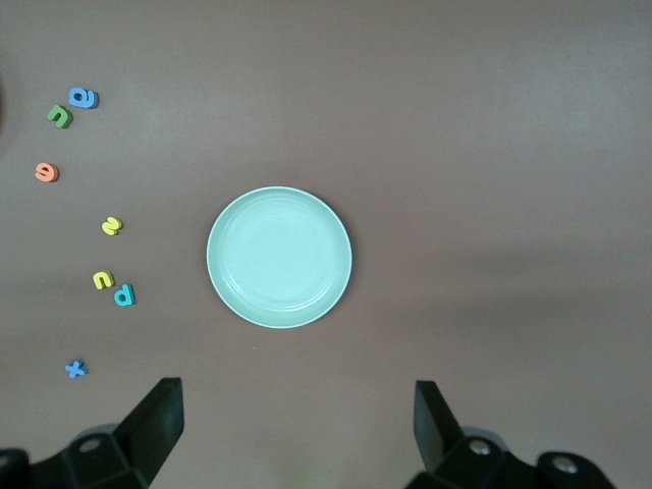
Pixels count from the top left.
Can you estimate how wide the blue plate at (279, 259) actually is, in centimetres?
about 19.9 centimetres
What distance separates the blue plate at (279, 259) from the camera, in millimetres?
about 558 millimetres
